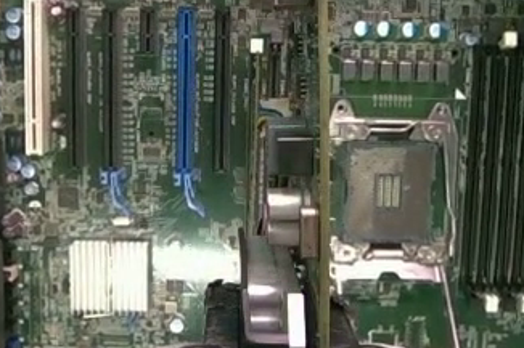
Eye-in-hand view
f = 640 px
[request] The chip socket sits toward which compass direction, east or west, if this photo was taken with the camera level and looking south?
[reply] west
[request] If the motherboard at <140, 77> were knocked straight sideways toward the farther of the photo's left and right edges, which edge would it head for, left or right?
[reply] right
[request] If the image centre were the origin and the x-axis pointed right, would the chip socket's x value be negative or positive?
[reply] positive
